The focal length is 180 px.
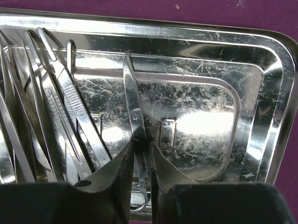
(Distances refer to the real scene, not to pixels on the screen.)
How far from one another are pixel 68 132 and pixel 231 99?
13.4cm

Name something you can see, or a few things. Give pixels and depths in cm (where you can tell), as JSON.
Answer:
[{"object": "steel tray", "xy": [274, 93], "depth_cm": 14.0}, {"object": "ring-handled instrument", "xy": [131, 98]}]

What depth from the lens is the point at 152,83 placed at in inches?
5.45

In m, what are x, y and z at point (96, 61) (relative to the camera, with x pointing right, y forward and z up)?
(-0.041, 0.134, 0.038)

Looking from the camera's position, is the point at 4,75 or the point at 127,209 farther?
the point at 4,75

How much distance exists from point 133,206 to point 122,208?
10.4 cm

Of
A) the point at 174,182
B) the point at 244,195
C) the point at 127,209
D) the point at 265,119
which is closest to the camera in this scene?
the point at 244,195

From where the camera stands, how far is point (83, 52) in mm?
132

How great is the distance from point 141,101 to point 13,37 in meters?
0.103

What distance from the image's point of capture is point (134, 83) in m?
0.139

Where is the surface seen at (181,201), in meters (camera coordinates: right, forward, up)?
(0.005, 0.032, -0.015)

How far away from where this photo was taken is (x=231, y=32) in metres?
0.126

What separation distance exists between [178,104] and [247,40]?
0.068 m

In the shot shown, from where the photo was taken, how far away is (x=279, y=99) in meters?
0.141

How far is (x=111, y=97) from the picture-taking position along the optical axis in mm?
141

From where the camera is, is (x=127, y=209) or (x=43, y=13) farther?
(x=43, y=13)

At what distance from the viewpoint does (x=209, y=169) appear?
159 millimetres

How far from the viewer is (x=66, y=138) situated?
14.9 cm
